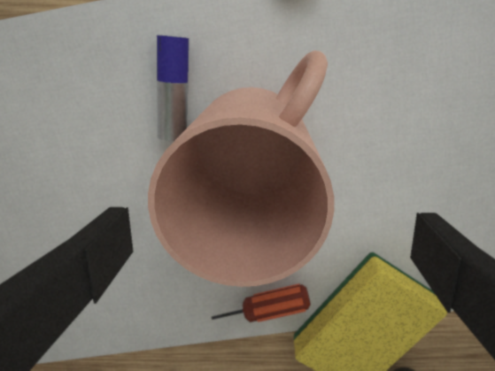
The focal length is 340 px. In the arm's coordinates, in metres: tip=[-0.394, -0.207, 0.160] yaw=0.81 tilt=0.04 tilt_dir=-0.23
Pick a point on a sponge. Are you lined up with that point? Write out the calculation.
Sponge: pixel (367, 320)
Going straight down, the gripper lands at: (268, 141)
Error right in the picture ≈ 0.082 m
Error up in the picture ≈ -0.144 m
Picture right, in the arm's axes = (cos(yaw), sin(yaw)) = (cos(0.81), sin(0.81)) = (0.689, 0.724)
Picture up, in the arm's axes = (-sin(yaw), cos(yaw)) = (-0.724, 0.689)
Move = error right × picture right + error up × picture up = 0.082 × (0.689, 0.724) + (-0.144) × (-0.724, 0.689) = (0.161, -0.040) m
Goal = tip + move = (-0.394, -0.207) + (0.161, -0.040) = (-0.233, -0.247) m
Distance to move = √(0.161² + (-0.040)²) = 0.166 m
Lined up (within 0.02 m)? 0.166 ≥ 0.02, so no
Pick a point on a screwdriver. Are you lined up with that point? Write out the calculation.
Screwdriver: pixel (273, 304)
Going straight down, the gripper lands at: (268, 141)
Error right in the picture ≈ 0.005 m
Error up in the picture ≈ -0.137 m
Picture right, in the arm's axes = (cos(yaw), sin(yaw)) = (cos(0.81), sin(0.81)) = (0.689, 0.724)
Picture up, in the arm's axes = (-sin(yaw), cos(yaw)) = (-0.724, 0.689)
Move = error right × picture right + error up × picture up = 0.005 × (0.689, 0.724) + (-0.137) × (-0.724, 0.689) = (0.103, -0.091) m
Goal = tip + move = (-0.394, -0.207) + (0.103, -0.091) = (-0.291, -0.298) m
Distance to move = √(0.103² + (-0.091)²) = 0.137 m
Lined up (within 0.02 m)? 0.137 ≥ 0.02, so no
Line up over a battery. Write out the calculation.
Battery: pixel (172, 86)
Going straight down, the gripper lands at: (268, 141)
Error right in the picture ≈ -0.065 m
Error up in the picture ≈ 0.042 m
Picture right, in the arm's axes = (cos(yaw), sin(yaw)) = (cos(0.81), sin(0.81)) = (0.689, 0.724)
Picture up, in the arm's axes = (-sin(yaw), cos(yaw)) = (-0.724, 0.689)
Move = error right × picture right + error up × picture up = -0.065 × (0.689, 0.724) + 0.042 × (-0.724, 0.689) = (-0.075, -0.018) m
Goal = tip + move = (-0.394, -0.207) + (-0.075, -0.018) = (-0.469, -0.225) m
Distance to move = √((-0.075)² + (-0.018)²) = 0.077 m
Lined up before the move (within 0.02 m)? 0.077 ≥ 0.02, so no
